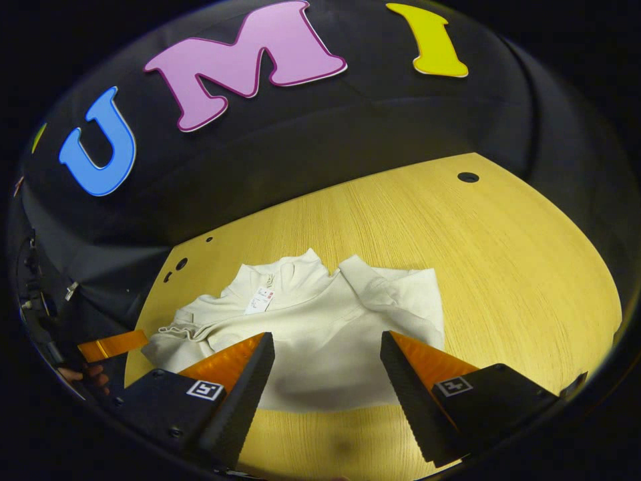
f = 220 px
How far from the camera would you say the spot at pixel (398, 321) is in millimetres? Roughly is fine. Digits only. 227
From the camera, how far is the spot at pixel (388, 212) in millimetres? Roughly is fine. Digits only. 439
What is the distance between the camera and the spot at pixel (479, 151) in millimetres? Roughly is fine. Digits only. 504
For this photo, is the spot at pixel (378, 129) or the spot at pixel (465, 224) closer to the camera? spot at pixel (465, 224)
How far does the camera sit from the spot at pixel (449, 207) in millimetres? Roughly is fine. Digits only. 386
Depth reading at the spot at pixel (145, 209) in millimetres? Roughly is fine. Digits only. 434
